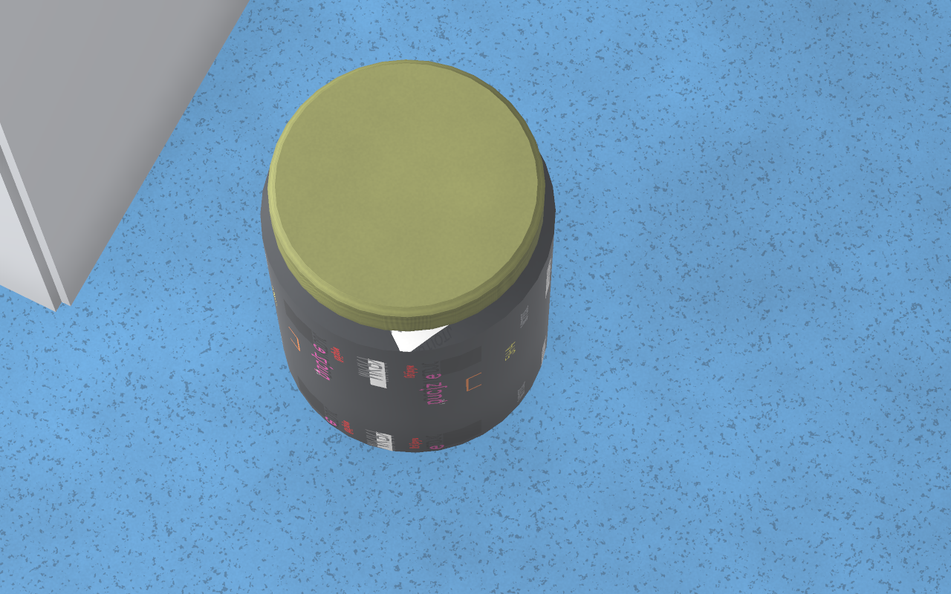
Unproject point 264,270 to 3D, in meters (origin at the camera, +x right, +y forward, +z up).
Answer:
(-0.062, 0.878, 0.008)

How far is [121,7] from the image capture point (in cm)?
79.5

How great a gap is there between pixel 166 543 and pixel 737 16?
9.27 inches

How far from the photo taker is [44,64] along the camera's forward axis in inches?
29.83

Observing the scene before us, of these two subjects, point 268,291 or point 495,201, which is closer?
point 495,201

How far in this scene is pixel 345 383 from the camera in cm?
80.7

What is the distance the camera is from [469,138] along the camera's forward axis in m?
0.77

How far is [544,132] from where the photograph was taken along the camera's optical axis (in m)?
0.89

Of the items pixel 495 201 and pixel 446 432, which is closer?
pixel 495 201

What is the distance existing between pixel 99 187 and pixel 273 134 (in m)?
0.07

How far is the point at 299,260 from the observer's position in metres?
0.76

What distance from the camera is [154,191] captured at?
2.910ft

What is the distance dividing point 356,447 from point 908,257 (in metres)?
0.17

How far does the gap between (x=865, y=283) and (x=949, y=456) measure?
0.188ft

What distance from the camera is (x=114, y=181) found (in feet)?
2.82

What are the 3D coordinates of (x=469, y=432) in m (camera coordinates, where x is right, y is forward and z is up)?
(-0.002, 0.846, -0.038)

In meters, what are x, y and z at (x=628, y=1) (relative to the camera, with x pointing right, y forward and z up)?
(0.047, 0.908, 0.090)

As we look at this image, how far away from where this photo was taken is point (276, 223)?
2.494 feet

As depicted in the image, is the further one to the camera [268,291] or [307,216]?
[268,291]

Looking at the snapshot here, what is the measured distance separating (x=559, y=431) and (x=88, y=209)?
0.15 m

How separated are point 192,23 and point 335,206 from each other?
0.410ft
